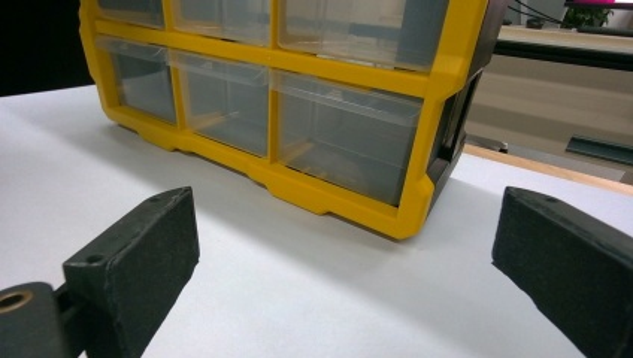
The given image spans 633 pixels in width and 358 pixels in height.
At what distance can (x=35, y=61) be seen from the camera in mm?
1100

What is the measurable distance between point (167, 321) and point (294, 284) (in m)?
0.072

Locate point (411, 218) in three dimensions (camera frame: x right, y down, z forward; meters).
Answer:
(0.065, 0.027, 0.220)

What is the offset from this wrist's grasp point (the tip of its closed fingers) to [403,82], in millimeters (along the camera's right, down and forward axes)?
(44, -64, 81)

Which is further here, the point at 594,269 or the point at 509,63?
the point at 509,63

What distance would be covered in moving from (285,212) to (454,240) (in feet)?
0.434

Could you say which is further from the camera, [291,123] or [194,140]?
[194,140]

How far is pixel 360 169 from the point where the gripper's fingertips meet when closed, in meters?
0.135

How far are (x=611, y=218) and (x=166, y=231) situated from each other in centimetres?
36.8

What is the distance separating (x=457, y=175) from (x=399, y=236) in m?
0.154

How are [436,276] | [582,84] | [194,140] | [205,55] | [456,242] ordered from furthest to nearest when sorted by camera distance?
[582,84] → [194,140] → [205,55] → [456,242] → [436,276]

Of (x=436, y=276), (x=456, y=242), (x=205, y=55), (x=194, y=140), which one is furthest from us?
(x=194, y=140)

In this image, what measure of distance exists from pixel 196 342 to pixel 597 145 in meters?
1.442

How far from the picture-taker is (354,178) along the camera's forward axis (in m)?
0.251

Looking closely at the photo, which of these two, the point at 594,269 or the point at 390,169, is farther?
the point at 390,169

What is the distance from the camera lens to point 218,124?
312 millimetres

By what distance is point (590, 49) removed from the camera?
84.4cm

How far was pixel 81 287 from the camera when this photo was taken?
0.056 metres

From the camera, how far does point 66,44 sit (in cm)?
116.0

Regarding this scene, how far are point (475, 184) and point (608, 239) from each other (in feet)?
0.931

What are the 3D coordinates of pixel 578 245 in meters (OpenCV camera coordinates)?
(0.056, 0.014, 0.069)

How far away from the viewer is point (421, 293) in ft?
0.650

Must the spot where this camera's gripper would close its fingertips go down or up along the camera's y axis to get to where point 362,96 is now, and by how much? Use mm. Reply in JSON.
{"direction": "up", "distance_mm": 60}

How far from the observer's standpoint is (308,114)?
0.824 feet

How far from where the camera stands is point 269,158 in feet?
0.922

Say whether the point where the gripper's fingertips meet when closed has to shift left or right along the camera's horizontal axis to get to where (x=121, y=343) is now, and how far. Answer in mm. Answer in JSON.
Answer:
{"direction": "left", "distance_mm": 45}

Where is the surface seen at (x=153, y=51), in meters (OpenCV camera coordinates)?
(-0.156, -0.122, 0.308)
